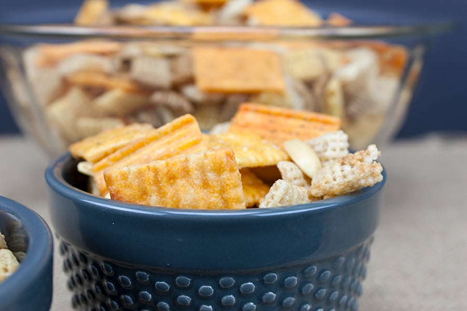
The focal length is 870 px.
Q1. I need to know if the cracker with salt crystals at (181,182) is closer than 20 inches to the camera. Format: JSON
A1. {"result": true}

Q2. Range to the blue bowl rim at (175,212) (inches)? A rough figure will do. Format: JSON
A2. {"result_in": 10}

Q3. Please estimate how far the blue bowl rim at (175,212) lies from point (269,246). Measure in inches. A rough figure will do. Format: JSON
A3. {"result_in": 1}

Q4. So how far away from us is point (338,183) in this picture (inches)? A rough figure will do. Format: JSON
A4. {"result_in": 10}

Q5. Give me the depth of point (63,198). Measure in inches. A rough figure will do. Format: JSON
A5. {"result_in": 10}

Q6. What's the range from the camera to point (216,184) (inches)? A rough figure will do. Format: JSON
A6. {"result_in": 10}

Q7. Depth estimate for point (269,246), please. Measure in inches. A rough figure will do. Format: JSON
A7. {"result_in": 10}

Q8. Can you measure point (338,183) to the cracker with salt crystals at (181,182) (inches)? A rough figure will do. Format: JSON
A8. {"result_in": 2}

